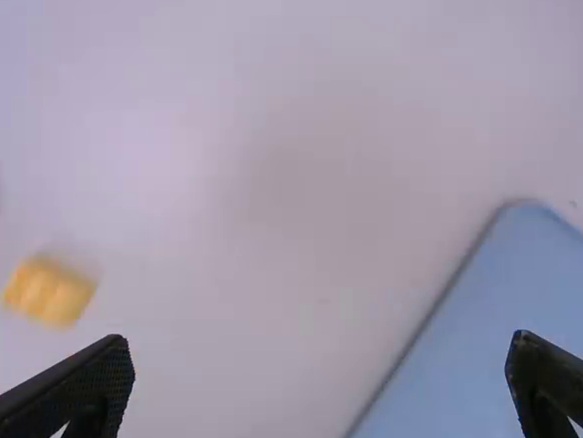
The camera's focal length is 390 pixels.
the yellow block lateral position vs fingertips:
18.5 centimeters to the left
sensor-to-yellow block distance:
26.7 centimeters
